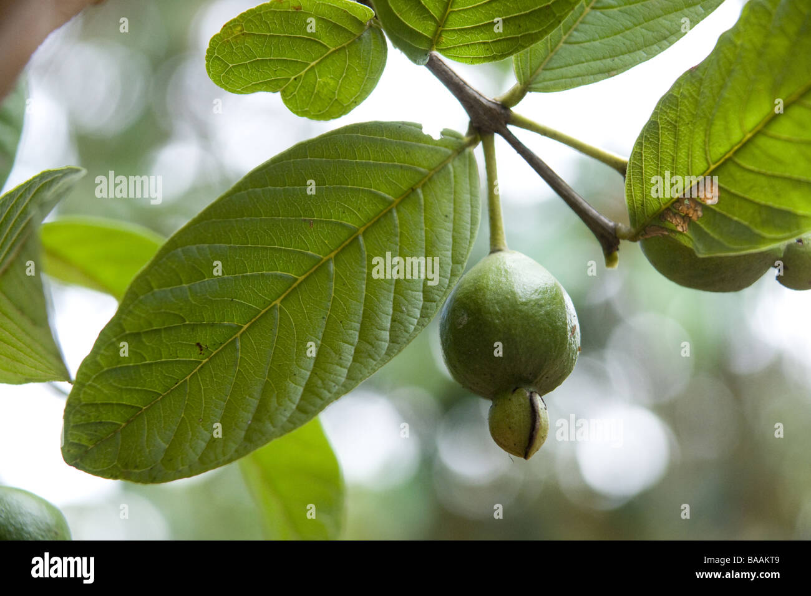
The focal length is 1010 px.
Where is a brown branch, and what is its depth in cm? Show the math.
Location: (497, 124)
Opposite edges: (429, 57), (617, 248)
Size in pixels = √((617 − 429)² + (248 − 57)²) = 268 px
True size ≈ 5.4 cm
Depth = focal length × true size / size in pixels = 1010 × 5.4 / 268 = 20.4 cm
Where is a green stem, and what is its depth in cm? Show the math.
Location: (493, 196)
Opposite edges: (487, 134), (498, 250)
Size in pixels = √((498 − 487)² + (250 − 134)²) = 117 px
True size ≈ 2.5 cm
Depth = focal length × true size / size in pixels = 1010 × 2.5 / 117 = 21.6 cm
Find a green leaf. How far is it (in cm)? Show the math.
Location: (273, 301)
Opposite edges: (75, 466), (468, 142)
Size in pixels = √((468 − 75)² + (466 − 142)²) = 509 px
True size ≈ 10.1 cm
Depth = focal length × true size / size in pixels = 1010 × 10.1 / 509 = 20.0 cm
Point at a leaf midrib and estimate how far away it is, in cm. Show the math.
Location: (289, 290)
Opposite edges: (72, 459), (475, 138)
Size in pixels = √((475 − 72)² + (459 − 138)²) = 515 px
True size ≈ 10.6 cm
Depth = focal length × true size / size in pixels = 1010 × 10.6 / 515 = 20.8 cm
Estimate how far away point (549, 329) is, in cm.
19.9
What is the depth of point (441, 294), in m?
0.205
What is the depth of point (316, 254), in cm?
20.2
